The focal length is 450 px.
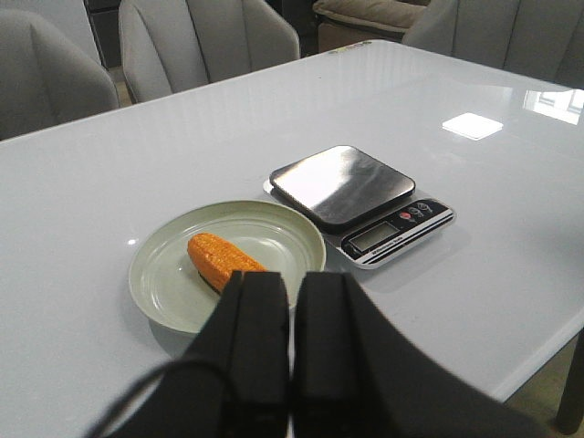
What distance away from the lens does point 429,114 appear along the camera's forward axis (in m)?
0.774

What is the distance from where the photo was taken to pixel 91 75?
99.9cm

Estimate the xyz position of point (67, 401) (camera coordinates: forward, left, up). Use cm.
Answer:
(36.2, 18.0, -16.3)

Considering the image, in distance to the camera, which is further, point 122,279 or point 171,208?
point 171,208

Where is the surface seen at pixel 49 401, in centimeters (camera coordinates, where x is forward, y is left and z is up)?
(36.3, 19.6, -16.4)

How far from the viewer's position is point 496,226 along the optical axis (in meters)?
0.515

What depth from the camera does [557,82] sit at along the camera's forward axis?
3.445 feet

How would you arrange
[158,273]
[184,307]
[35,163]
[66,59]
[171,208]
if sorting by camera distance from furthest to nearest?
[66,59] → [35,163] → [171,208] → [158,273] → [184,307]

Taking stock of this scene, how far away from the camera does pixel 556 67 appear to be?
1041mm

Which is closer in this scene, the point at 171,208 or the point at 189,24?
the point at 171,208

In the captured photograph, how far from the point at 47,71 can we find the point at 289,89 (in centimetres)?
54.3

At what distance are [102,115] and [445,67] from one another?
27.76 inches

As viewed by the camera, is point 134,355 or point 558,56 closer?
point 134,355

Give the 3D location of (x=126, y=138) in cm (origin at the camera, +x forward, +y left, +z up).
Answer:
(76.3, 28.3, 10.3)

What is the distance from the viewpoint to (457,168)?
0.624 metres

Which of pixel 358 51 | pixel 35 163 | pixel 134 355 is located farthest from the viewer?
pixel 358 51

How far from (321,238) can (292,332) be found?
20.7 centimetres

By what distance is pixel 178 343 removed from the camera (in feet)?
1.307

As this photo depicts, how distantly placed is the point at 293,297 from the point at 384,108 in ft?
1.596

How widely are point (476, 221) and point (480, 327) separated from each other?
0.160 meters

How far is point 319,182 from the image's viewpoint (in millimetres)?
541

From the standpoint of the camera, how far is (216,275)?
0.416m

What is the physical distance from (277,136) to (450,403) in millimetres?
688
